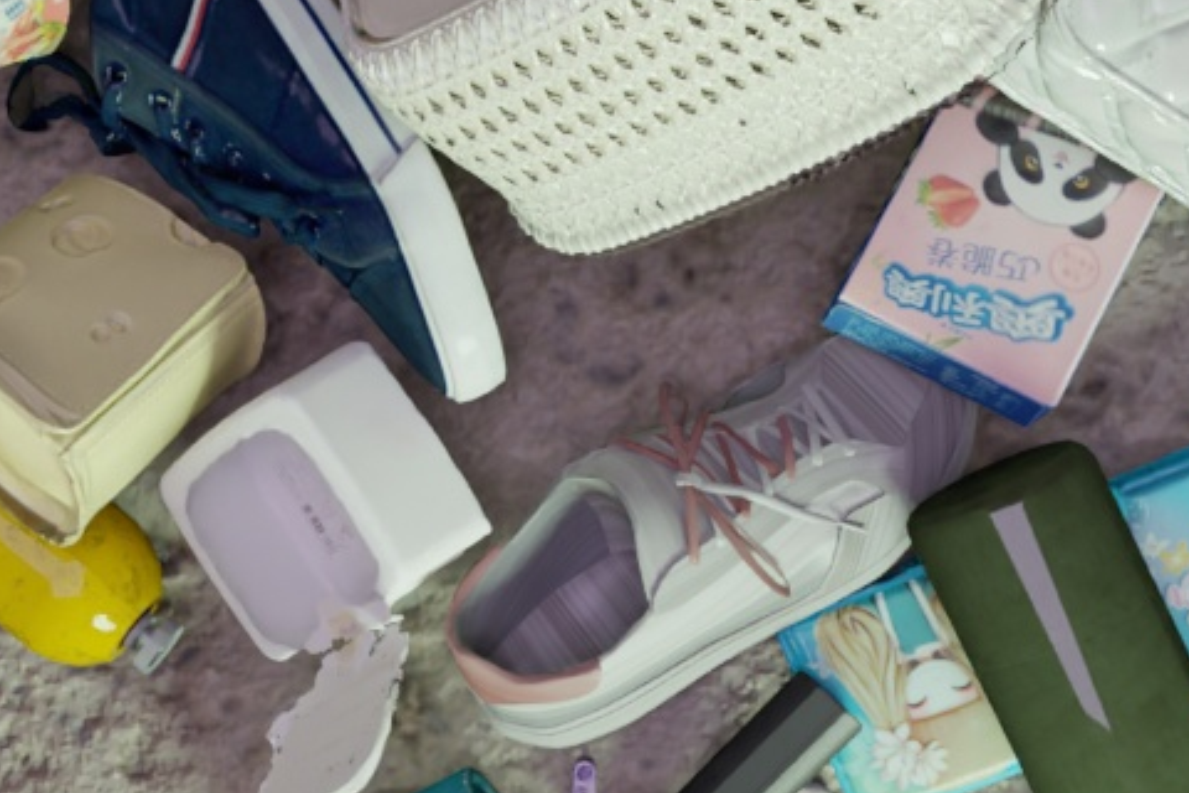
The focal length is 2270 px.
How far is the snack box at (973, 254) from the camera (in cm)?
84.0
